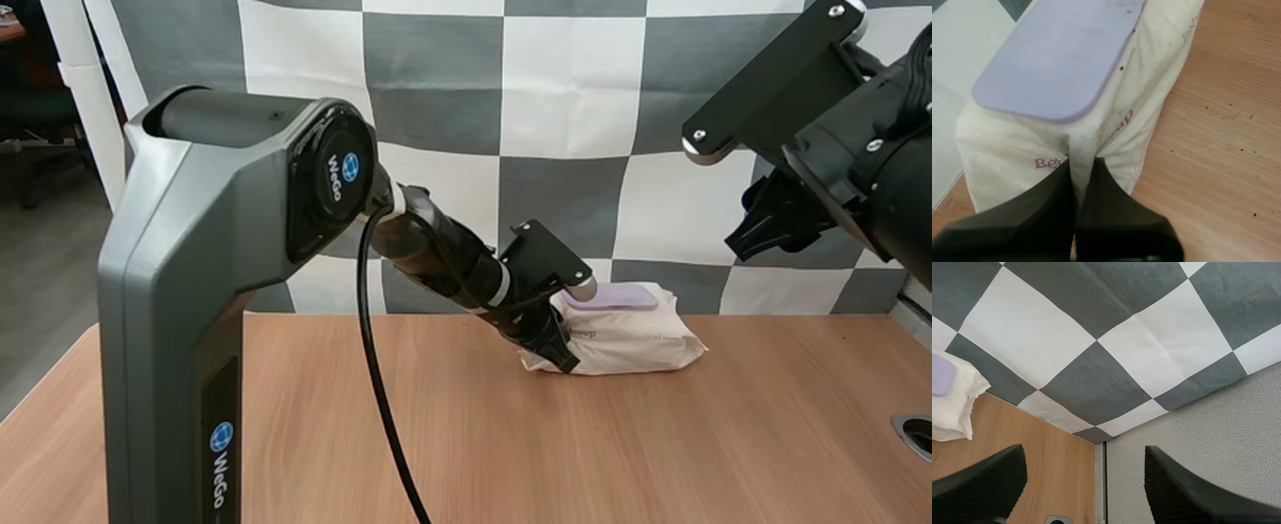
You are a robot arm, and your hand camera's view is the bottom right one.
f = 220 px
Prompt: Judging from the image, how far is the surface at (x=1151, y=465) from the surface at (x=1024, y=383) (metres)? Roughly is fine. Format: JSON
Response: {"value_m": 0.37}

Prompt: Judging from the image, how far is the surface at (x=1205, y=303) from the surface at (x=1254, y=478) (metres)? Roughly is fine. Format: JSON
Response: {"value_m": 0.27}

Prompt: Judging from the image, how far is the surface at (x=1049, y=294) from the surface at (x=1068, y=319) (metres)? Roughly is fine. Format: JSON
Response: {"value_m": 0.04}

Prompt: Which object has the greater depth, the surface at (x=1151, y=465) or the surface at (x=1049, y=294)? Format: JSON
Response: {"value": "surface at (x=1049, y=294)"}

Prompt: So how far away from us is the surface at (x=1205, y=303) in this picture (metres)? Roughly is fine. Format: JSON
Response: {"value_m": 0.29}

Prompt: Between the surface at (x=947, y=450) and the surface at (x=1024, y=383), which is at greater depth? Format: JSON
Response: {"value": "surface at (x=1024, y=383)"}

